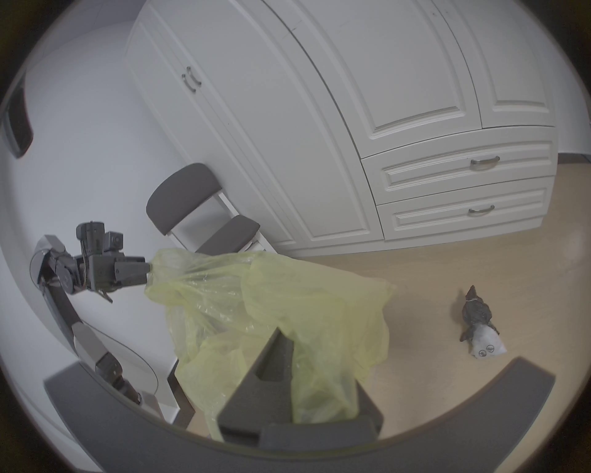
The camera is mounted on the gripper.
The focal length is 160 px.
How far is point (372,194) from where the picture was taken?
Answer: 521 mm
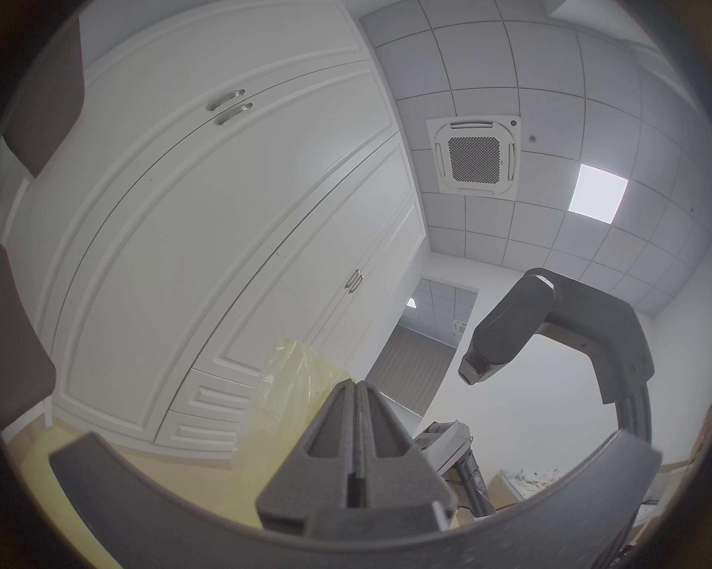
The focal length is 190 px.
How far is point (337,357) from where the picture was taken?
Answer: 981 mm
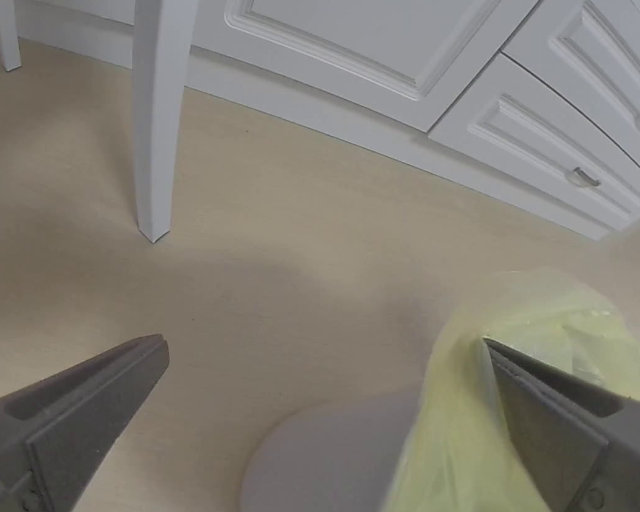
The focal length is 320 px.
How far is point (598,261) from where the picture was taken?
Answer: 787 mm
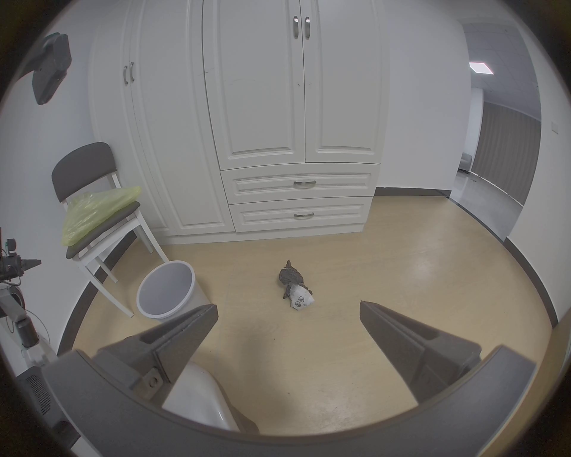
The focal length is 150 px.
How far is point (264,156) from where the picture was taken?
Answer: 643 mm
